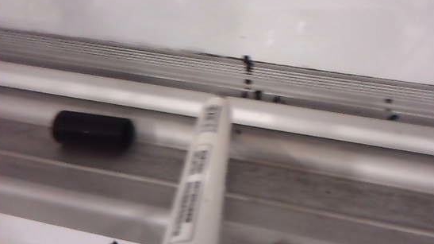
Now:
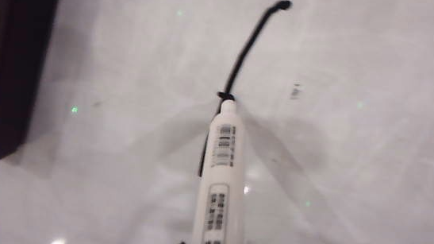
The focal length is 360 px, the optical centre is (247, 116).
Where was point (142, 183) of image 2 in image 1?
out of view
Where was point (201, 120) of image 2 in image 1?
out of view
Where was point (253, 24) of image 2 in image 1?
out of view
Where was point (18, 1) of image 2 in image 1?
out of view
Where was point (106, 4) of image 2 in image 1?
out of view
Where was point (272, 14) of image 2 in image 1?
out of view
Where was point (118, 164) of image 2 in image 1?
out of view
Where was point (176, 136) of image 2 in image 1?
out of view
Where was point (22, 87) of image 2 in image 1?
out of view
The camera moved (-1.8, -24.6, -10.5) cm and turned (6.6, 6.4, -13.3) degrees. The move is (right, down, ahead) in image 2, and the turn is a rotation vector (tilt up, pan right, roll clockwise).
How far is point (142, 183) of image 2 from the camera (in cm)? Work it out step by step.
Same point in image 1: out of view, so can't triangulate
Depth ≈ 20.0 cm
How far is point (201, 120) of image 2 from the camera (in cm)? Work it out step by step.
Same point in image 1: out of view, so can't triangulate
Depth ≈ 17.8 cm
